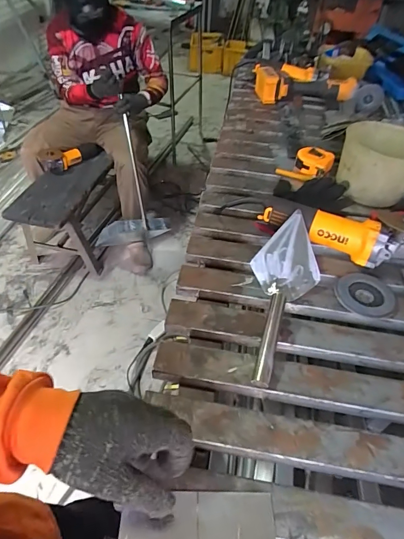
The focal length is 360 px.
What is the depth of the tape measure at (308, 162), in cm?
82.5
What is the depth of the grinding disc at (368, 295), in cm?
57.8
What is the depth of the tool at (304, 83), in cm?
114.2
